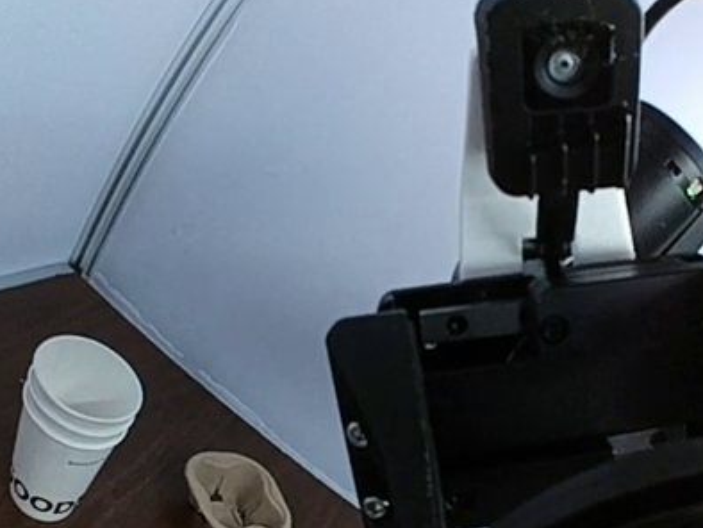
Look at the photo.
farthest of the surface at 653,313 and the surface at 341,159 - the surface at 341,159
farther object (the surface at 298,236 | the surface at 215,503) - the surface at 298,236
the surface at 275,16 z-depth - 723mm
